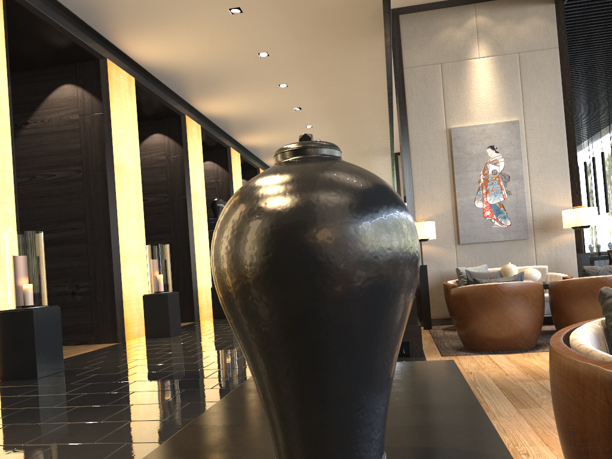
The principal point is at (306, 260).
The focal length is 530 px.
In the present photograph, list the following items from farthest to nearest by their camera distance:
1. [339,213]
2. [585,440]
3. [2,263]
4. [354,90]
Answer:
[354,90]
[2,263]
[585,440]
[339,213]

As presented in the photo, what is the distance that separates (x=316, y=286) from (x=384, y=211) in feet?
0.45

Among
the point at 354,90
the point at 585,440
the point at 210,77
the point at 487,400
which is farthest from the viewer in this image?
the point at 354,90

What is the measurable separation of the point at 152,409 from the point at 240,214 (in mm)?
3020

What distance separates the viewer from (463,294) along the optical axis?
460cm

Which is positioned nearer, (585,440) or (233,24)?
(585,440)

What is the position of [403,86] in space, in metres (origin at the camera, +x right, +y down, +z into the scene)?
(1.28, -2.28, 6.94)

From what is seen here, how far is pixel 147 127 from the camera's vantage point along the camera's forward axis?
422 inches

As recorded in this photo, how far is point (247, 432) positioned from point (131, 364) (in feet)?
15.8

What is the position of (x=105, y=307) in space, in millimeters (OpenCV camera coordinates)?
(-2894, 673, 7637)

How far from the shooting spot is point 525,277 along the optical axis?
5.45 metres

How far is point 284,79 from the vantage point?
9740mm

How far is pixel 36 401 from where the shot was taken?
153 inches

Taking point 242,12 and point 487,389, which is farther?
point 242,12

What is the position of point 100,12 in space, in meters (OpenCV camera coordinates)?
(-2.68, -3.24, 6.91)

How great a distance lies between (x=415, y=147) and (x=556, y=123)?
1744 mm

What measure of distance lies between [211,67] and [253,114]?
9.17 ft

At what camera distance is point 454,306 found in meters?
4.74

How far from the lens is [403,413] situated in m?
1.01

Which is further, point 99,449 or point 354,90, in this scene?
point 354,90

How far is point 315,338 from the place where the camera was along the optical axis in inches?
26.4

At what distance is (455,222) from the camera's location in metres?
6.81

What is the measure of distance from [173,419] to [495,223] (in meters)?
4.99
